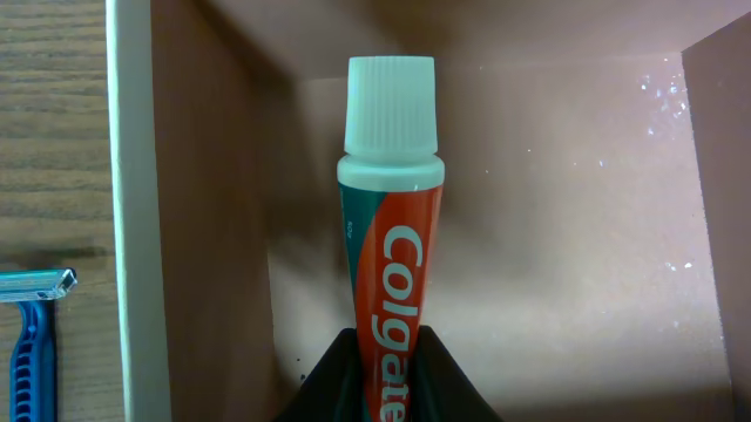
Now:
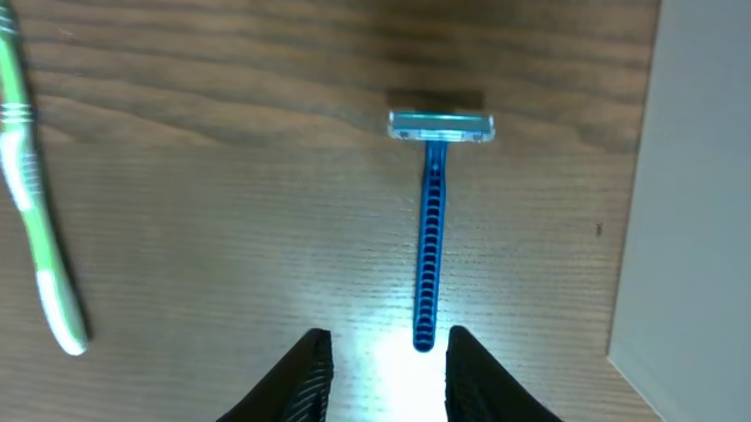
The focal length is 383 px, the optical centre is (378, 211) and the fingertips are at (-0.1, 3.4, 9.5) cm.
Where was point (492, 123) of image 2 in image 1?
[69, 273]
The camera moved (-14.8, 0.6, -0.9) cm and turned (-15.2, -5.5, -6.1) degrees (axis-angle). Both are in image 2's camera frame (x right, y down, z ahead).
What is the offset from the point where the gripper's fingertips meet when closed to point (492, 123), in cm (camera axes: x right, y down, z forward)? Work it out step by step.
In image 1: (69, 273)
Lens distortion: small
With the camera's turn undone = (69, 273) rotated by (15.2, 5.5, 6.1) degrees = (125, 141)
Shift in x = 125 − 492 = -367 px
Pixels from centre = 125 − 378 = -253 px
Depth = (focal length × move right − pixels from centre × move ahead) ÷ shift = (383 × (-14.8) − (-253) × (-0.9)) ÷ (-367) = (-5668.4 − 227.7) ÷ (-367) = -5896.1 ÷ (-367) = 16.1 cm
Right of the camera = (x − centre x) × depth ÷ focal length = (492 − 378) × 16.1 ÷ 383 = 4.8 cm
Down from the camera = (y − centre y) × depth ÷ focal length = (123 − 211) × 16.1 ÷ 383 = -3.7 cm
From the fingertips = (right, down, depth) − fingertips = (4.8, -3.7, 16.1) − (-0.1, 3.4, 9.5) = (4.9, -7.1, 6.6) cm
Would closing now pinch that exact spot? no
